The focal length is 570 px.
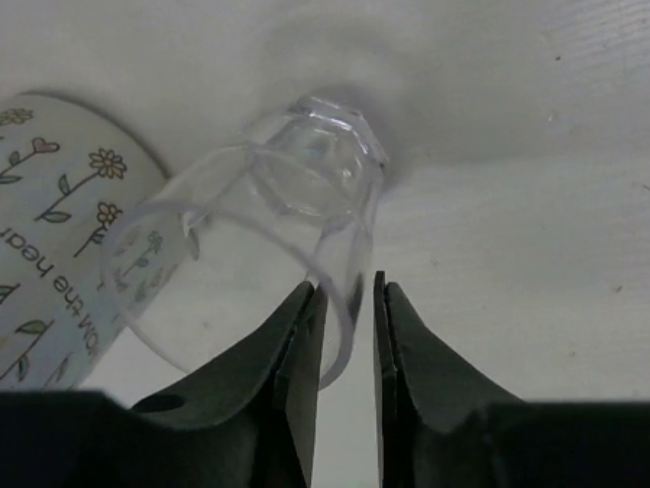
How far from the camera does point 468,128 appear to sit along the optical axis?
0.537ft

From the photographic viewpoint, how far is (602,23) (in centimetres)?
13.4

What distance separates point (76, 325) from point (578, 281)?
15.8 cm

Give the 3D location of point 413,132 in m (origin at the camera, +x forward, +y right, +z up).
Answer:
(0.170, 0.027, 0.034)

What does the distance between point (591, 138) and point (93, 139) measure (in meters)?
0.155

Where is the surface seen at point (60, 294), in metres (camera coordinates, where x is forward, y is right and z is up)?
(0.163, -0.073, -0.014)

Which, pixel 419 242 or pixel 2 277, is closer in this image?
pixel 2 277

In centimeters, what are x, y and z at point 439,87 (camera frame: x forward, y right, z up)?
(15.9, 3.3, 4.5)

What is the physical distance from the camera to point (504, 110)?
15.7cm

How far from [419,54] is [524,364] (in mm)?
129

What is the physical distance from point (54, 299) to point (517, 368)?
16.5cm

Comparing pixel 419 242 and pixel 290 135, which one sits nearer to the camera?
pixel 290 135

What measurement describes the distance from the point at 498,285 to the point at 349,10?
0.106 meters

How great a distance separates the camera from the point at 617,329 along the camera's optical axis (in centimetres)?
19.2

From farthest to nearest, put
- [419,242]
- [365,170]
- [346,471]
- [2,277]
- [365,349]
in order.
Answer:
[346,471] → [365,349] → [419,242] → [365,170] → [2,277]

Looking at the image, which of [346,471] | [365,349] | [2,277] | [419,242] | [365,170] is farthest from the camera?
[346,471]

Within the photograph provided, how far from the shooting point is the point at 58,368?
16.4 centimetres

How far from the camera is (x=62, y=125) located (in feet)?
0.615

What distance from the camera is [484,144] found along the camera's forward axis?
16.5 centimetres

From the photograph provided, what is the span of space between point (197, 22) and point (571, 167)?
120 millimetres

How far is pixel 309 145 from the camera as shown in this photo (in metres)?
0.160

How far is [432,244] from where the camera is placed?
0.194 metres

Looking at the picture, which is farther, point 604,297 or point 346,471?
point 346,471
